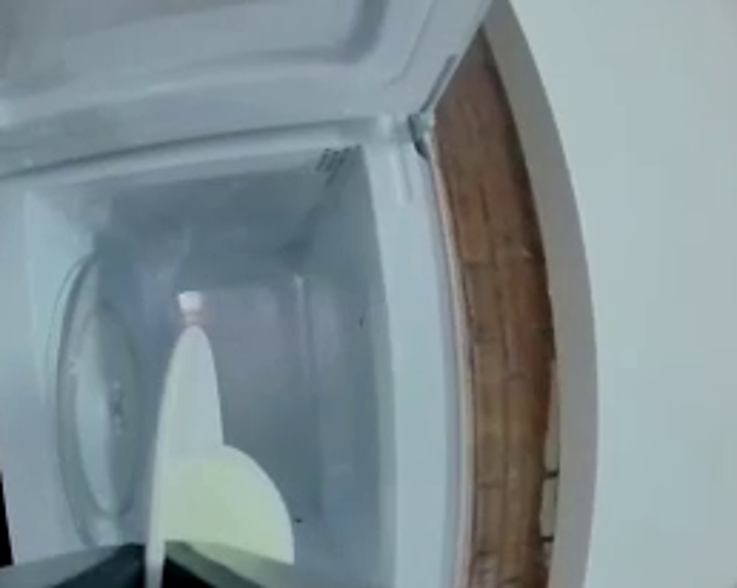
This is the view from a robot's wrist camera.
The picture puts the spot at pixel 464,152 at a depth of 0.823 m.
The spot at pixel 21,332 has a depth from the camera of 0.167 m.
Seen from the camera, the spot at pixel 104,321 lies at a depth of 0.279 m.
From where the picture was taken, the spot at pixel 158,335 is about 0.418 m away.
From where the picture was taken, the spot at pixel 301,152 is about 0.221 m away.
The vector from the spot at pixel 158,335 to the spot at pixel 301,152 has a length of 0.294 m.
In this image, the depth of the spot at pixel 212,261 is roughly 0.447 m.
